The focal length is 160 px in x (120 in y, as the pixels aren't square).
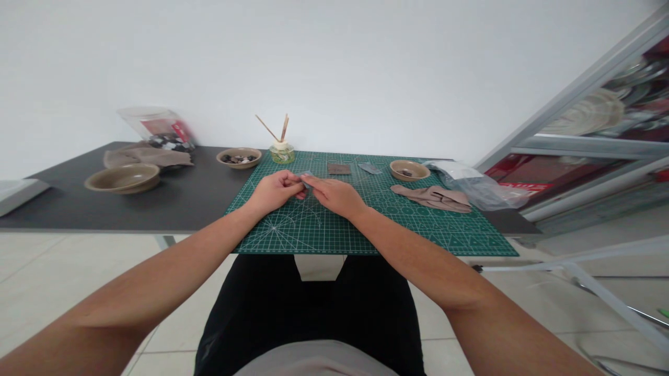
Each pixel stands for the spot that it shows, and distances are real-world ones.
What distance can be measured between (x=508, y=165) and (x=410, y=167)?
5.120 ft

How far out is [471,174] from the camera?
1.552ft

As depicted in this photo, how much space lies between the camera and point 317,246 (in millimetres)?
304

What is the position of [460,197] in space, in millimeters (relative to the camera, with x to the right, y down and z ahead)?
(319, 28, 404)

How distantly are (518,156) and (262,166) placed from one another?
1.89 metres

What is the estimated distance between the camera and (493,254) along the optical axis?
32.3cm

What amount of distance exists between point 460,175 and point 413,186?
13.0 centimetres

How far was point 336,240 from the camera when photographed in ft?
1.04

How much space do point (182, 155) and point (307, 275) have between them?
91.8 cm

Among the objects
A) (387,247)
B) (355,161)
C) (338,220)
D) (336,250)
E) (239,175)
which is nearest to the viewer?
(387,247)

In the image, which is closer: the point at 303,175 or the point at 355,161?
the point at 303,175

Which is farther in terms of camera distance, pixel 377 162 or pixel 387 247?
pixel 377 162

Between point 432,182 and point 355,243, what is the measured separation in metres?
0.36

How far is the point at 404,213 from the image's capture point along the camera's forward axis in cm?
37.7

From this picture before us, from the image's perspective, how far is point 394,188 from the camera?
0.45 meters

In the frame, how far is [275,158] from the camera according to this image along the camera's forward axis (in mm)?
485

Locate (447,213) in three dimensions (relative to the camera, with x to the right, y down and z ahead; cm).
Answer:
(27.9, 7.9, 39.2)

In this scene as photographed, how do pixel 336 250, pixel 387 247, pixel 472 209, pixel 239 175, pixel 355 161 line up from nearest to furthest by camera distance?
pixel 387 247 → pixel 336 250 → pixel 472 209 → pixel 239 175 → pixel 355 161

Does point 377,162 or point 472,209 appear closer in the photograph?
point 472,209

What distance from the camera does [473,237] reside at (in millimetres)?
347

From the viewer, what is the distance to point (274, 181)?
0.31 meters

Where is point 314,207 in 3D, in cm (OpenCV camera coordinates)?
(-4.0, 5.6, 37.1)

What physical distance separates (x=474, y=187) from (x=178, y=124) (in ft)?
2.88
